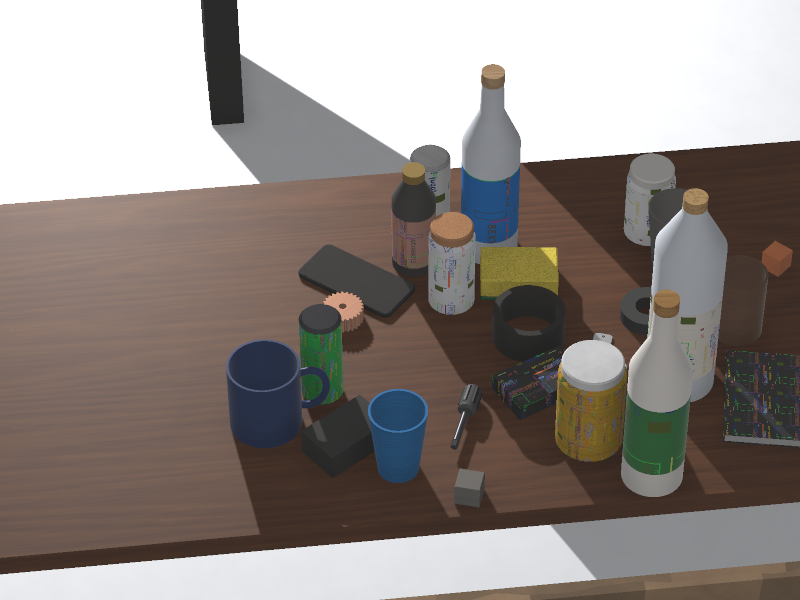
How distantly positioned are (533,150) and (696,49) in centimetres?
41.2

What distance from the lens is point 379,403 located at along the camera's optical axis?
3.38 m

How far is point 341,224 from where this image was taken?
12.276ft

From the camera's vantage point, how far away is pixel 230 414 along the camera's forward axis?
11.314 ft

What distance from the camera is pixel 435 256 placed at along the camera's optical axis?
354.7 cm

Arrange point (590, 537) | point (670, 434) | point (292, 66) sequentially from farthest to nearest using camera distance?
point (292, 66) > point (590, 537) > point (670, 434)

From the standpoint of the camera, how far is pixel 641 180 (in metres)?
3.63

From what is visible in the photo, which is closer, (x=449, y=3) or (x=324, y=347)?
(x=324, y=347)

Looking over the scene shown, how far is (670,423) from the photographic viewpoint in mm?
3297

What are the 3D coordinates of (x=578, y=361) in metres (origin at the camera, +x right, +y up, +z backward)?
(0.216, -0.074, -3.357)

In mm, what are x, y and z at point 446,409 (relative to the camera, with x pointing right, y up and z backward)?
(59, -138, -3494)

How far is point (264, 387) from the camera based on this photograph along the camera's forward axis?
3498 mm

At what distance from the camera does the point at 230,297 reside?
3.64 m

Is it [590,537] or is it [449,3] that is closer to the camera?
[590,537]

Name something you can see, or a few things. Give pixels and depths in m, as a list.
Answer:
- screwdriver [466,410]: 3.469 m

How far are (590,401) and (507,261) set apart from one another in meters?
0.35

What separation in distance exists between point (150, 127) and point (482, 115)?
1.45m

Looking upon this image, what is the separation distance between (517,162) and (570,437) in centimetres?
39.5
